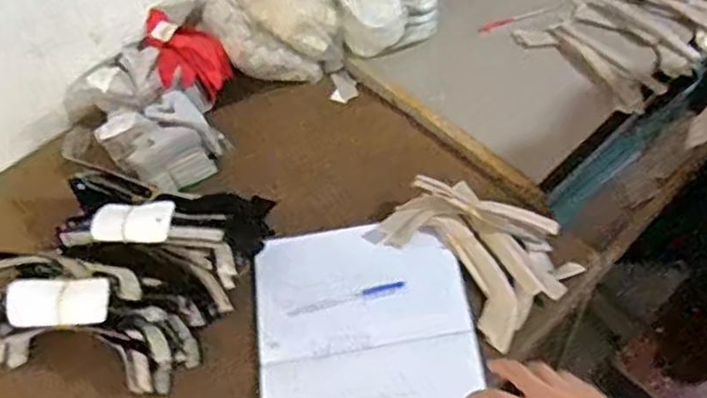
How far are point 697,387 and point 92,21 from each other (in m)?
1.022

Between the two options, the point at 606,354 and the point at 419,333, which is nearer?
the point at 419,333

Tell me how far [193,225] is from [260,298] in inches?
4.65

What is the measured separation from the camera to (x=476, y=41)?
1020 millimetres

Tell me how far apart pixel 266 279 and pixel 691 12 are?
0.752 meters

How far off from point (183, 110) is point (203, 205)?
6.45 inches

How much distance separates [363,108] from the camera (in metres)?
0.987

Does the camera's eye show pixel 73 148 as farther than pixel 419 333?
Yes

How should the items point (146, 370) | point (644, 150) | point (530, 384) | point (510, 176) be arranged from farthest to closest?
point (644, 150)
point (510, 176)
point (146, 370)
point (530, 384)

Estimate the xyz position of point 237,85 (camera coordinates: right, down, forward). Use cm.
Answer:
(-16.1, -15.8, 98.4)

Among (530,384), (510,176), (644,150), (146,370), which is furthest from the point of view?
(644,150)

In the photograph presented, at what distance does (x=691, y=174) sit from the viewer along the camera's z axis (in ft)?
3.086

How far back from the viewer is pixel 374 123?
3.194ft

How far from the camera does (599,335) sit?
1011mm

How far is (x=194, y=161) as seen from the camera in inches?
35.82

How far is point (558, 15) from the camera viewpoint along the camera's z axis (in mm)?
1025

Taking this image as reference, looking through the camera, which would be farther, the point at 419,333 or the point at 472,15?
the point at 472,15

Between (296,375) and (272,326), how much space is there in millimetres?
71

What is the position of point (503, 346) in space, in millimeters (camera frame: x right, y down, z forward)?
(173, 169, 752)

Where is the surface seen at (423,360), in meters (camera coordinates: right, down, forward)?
(0.079, 0.184, 0.752)

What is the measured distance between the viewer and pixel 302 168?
945 millimetres

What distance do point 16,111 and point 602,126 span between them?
0.797 m

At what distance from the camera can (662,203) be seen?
972mm
